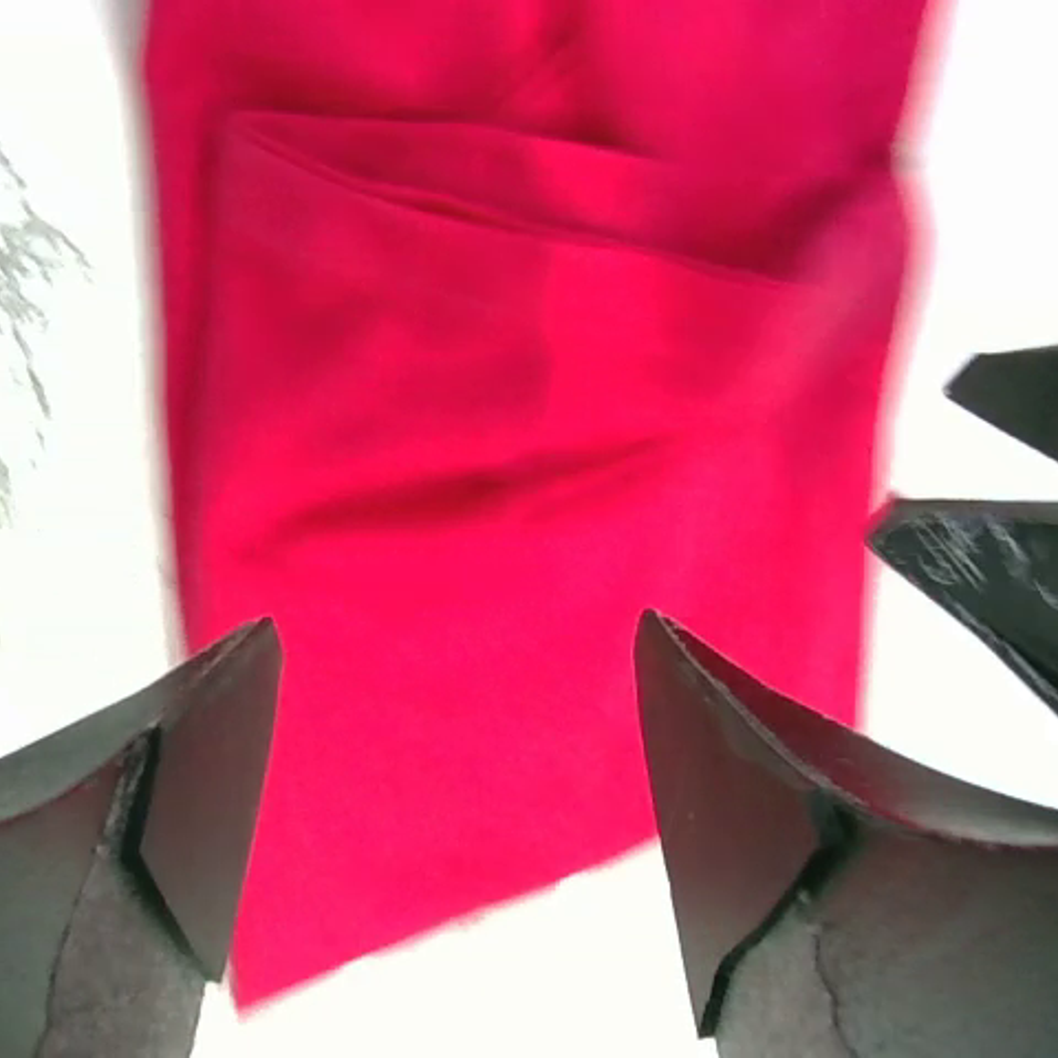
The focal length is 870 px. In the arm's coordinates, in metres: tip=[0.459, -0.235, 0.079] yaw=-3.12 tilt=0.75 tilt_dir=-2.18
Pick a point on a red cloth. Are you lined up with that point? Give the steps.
Red cloth: at (530, 276)
Spot straight below the gripper: (325, 544)
Gap right in the picture ≈ 0.050 m
Gap up in the picture ≈ 0.059 m
Picture right, in the arm's axes = (cos(yaw), sin(yaw)) = (cos(-3.12), sin(-3.12)) = (-1.000, -0.022)
Picture up, in the arm's axes = (-sin(yaw), cos(yaw)) = (0.022, -1.000)
Move = gap right × picture right + gap up × picture up = 0.050 × (-1.000, -0.022) + 0.059 × (0.022, -1.000) = (-0.049, -0.060) m
Goal = tip + move = (0.459, -0.235) + (-0.049, -0.060) = (0.410, -0.295) m
Length of the move = √((-0.049)² + (-0.060)²) = 0.077 m
Lined up (within 0.02 m)? 0.077 ≥ 0.02, so no
